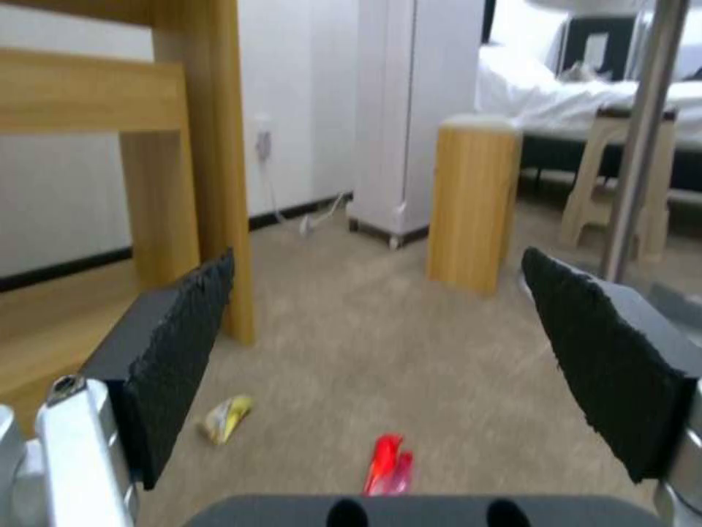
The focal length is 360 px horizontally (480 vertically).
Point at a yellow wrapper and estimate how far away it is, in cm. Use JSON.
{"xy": [227, 414], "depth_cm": 65.1}
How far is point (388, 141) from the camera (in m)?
1.408
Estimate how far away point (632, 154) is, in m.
1.038
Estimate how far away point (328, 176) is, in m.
1.915
